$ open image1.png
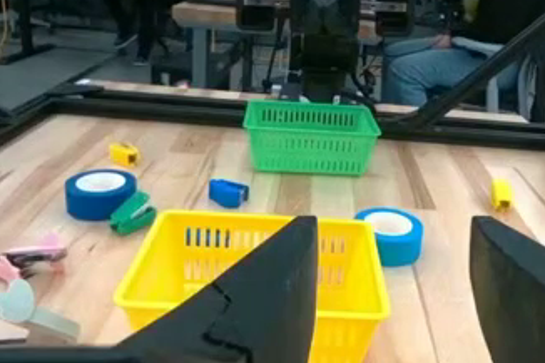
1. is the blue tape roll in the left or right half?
right
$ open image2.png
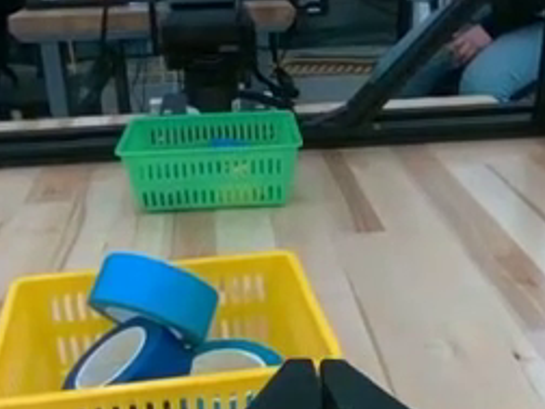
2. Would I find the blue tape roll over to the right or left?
left
